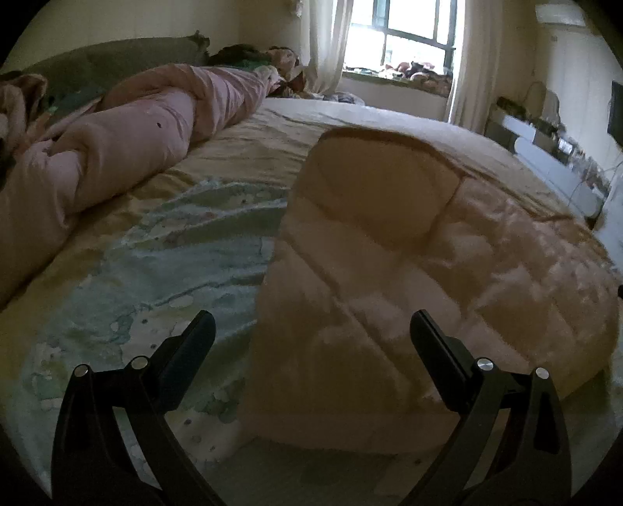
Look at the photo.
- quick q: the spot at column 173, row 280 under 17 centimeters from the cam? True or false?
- false
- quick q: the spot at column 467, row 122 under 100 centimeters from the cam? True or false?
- false
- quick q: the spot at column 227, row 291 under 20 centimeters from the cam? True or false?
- false
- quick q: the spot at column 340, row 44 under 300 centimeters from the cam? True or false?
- true
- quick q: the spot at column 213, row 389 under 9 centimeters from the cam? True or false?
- false
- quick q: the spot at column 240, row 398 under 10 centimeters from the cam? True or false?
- false
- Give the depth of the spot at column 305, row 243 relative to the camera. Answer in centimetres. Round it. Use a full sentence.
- Seen from the camera, the spot at column 305, row 243 lies at a depth of 18 centimeters.
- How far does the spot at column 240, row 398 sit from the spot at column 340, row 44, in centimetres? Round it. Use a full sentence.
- The spot at column 340, row 44 and the spot at column 240, row 398 are 260 centimeters apart.
